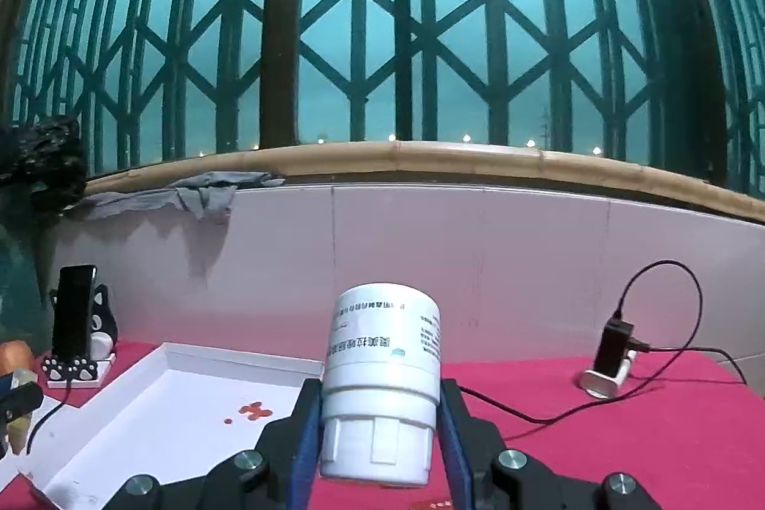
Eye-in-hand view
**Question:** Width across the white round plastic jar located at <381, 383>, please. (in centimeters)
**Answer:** 3.4

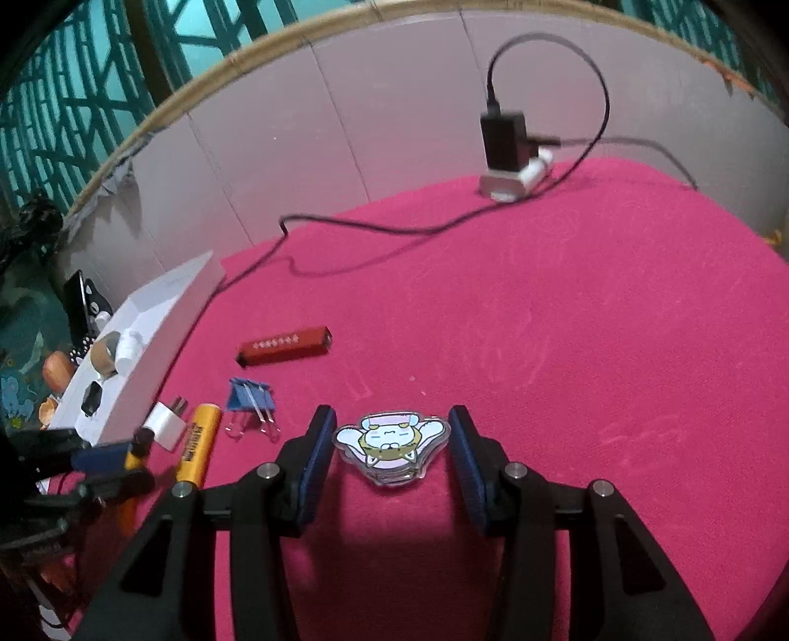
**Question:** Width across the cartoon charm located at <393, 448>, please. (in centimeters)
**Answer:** 3.8

